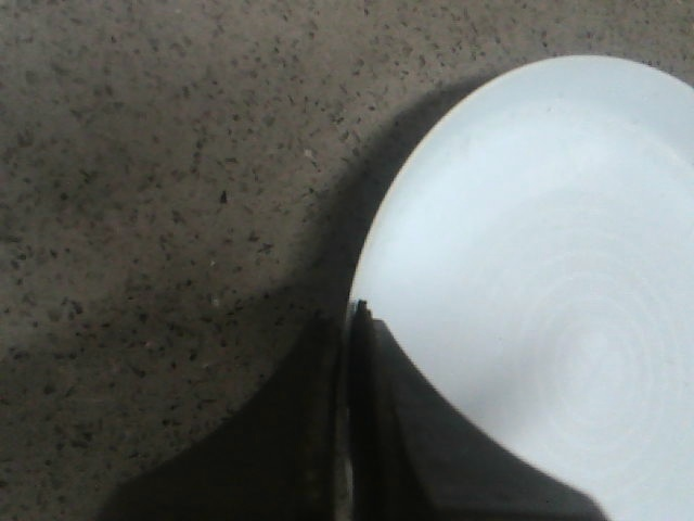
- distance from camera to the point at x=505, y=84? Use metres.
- Its depth is about 0.165 m.
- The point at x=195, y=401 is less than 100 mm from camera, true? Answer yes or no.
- No.
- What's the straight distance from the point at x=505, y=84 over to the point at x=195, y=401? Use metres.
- Just about 0.127 m.
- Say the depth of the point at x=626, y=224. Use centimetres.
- 18.7 cm.
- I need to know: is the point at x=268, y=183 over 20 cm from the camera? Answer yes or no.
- No.
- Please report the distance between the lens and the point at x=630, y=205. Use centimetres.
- Looks like 18.8 cm.
